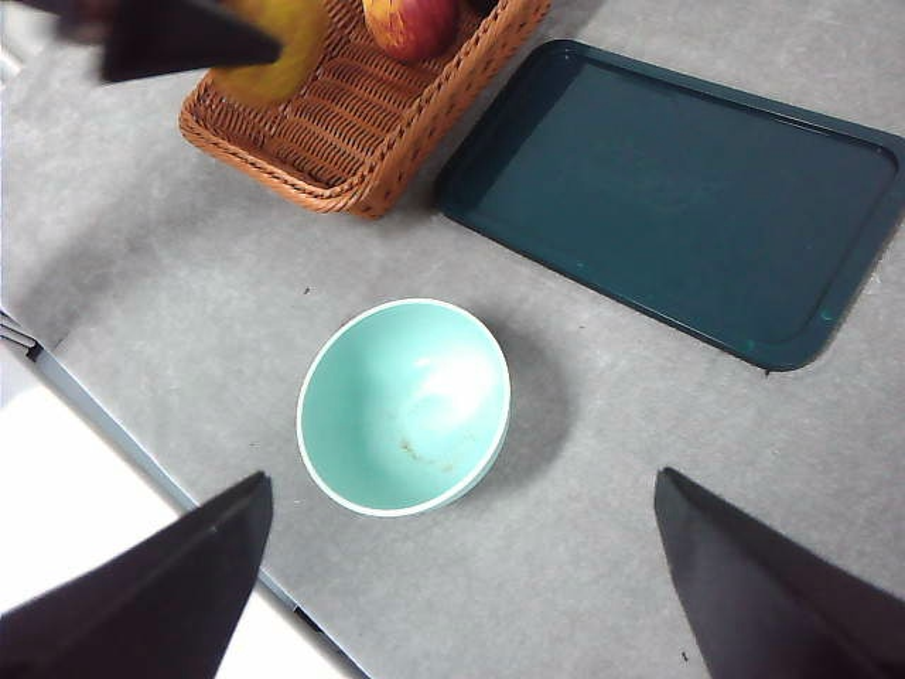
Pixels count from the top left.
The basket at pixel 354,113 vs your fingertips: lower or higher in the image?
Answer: In the image, the basket at pixel 354,113 appears higher than the fingertips.
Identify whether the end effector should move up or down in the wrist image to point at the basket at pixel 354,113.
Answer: Direction: up.
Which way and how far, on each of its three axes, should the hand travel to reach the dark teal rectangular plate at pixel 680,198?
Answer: You'd move 5.3 inches right, 0.4 inches up and 11.6 inches forward.
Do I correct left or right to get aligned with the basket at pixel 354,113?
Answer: Pretty sure it's left.
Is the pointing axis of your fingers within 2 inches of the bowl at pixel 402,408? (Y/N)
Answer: N
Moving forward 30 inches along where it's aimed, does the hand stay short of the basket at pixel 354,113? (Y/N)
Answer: N
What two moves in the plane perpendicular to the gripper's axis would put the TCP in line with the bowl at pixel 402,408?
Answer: The alignment correction needed for the bowl at pixel 402,408 in the tool frame is 1.5 inches left and 4.4 inches down.
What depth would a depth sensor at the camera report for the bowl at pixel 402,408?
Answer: Its depth is about 15.5 inches.
